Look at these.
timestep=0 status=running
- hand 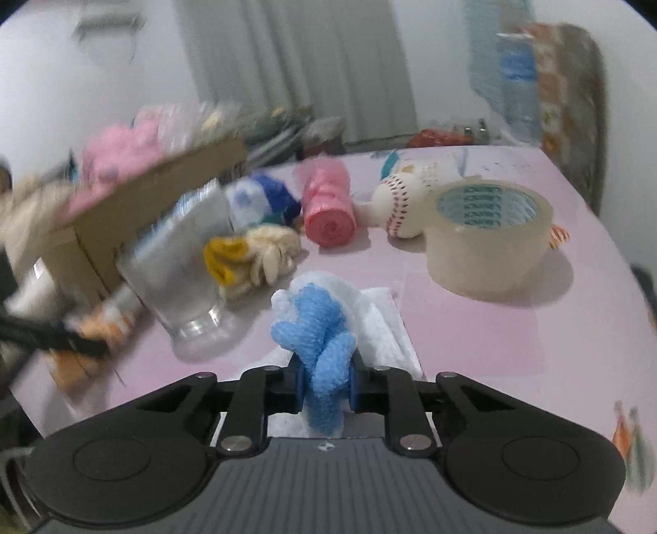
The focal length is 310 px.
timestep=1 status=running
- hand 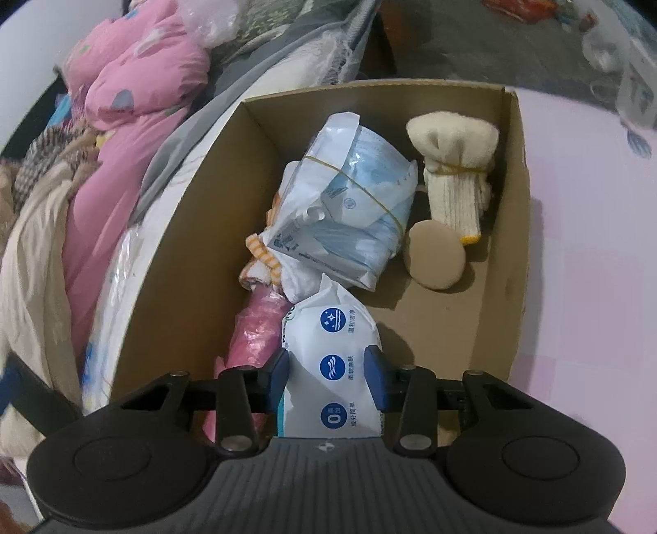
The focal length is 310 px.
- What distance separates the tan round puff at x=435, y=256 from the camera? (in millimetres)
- 206 millimeters
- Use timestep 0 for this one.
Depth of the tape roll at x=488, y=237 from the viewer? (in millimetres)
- 164 millimeters
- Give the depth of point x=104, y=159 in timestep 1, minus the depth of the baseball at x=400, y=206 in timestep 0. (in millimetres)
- 89 millimeters
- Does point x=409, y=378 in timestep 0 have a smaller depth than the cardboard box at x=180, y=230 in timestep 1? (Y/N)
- Y
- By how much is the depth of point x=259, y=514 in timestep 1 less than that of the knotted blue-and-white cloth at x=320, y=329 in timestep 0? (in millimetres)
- 89 millimeters
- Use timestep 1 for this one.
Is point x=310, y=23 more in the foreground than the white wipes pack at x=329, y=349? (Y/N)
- N
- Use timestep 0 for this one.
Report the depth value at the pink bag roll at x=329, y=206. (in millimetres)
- 260 millimeters
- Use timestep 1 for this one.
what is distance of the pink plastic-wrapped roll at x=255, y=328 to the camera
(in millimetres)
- 214 millimeters
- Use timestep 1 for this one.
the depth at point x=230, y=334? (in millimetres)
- 259 millimeters
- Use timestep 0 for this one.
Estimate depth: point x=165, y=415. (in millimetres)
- 68 millimeters
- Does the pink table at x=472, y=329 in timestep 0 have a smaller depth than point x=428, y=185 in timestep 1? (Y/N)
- Y
